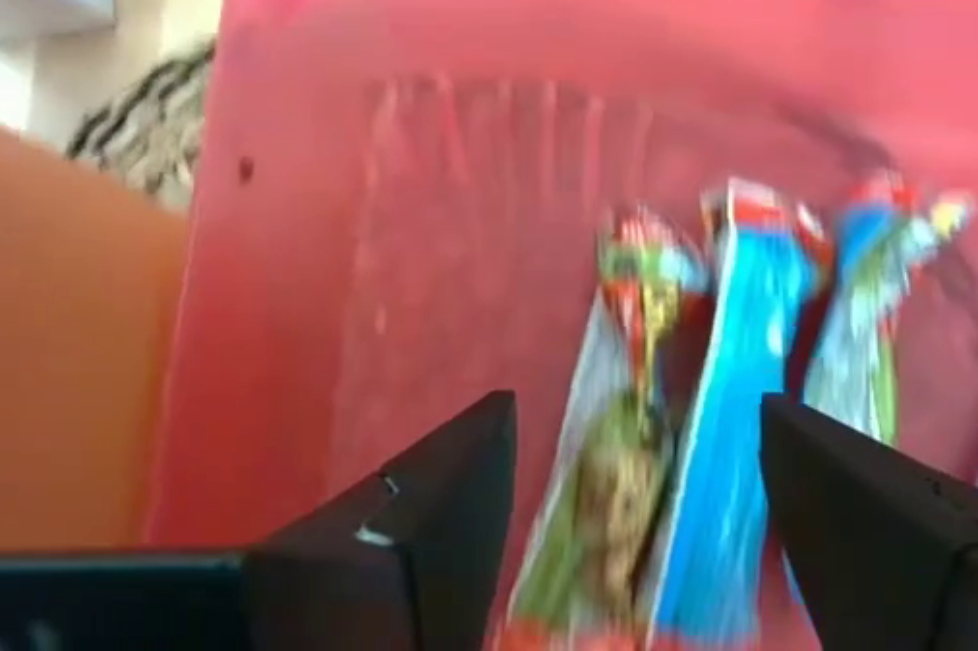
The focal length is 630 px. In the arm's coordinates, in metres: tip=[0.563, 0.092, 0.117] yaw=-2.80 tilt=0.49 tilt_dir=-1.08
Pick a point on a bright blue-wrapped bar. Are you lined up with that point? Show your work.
Bright blue-wrapped bar: pixel (727, 437)
Where the gripper would land: (638, 409)
Offset right in the image ≈ 0.024 m
Offset up in the image ≈ -0.007 m
Image right, in the arm's axes = (cos(yaw), sin(yaw)) = (cos(-2.80), sin(-2.80)) = (-0.942, -0.335)
Image up, in the arm's axes = (-sin(yaw), cos(yaw)) = (0.335, -0.942)
Move = offset right × image right + offset up × image up = 0.024 × (-0.942, -0.335) + (-0.007) × (0.335, -0.942) = (-0.025, -0.001) m
New position = tip + move = (0.563, 0.092) + (-0.025, -0.001) = (0.538, 0.091) m
Length of the move = √((-0.025)² + (-0.001)²) = 0.025 m
Lined up (within 0.02 m)? 0.025 ≥ 0.02, so no
